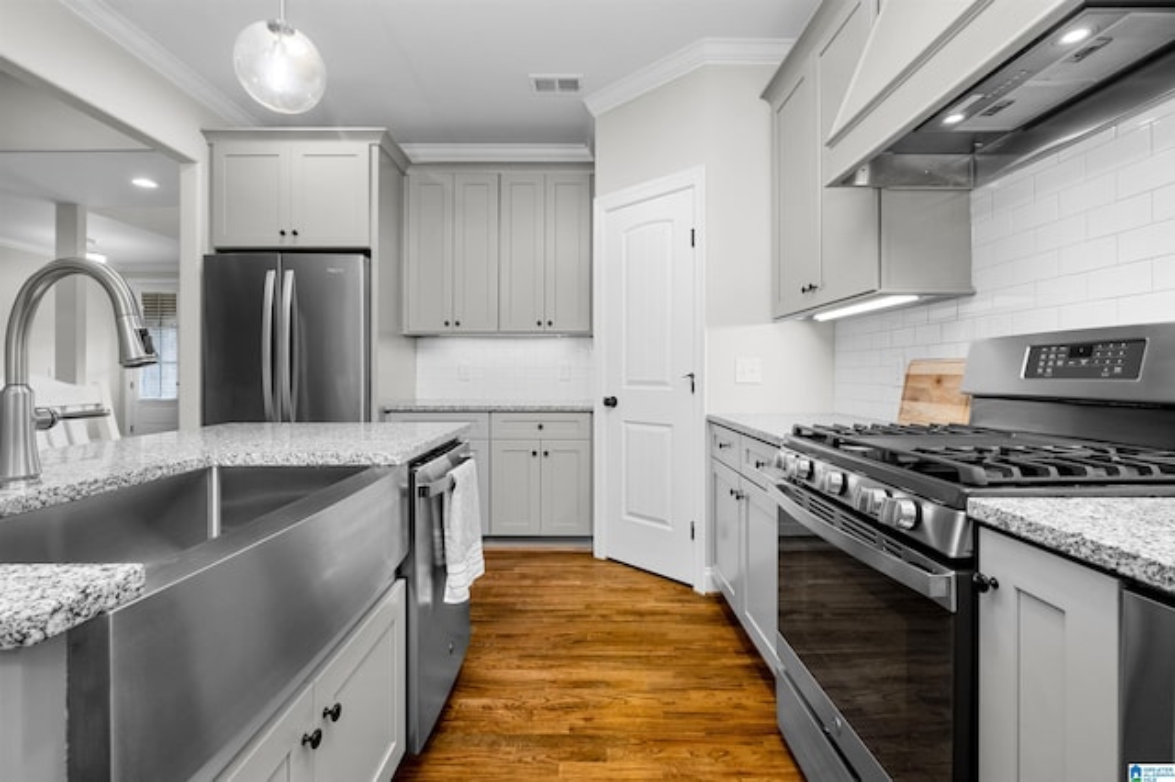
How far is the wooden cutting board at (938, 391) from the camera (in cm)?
212.7
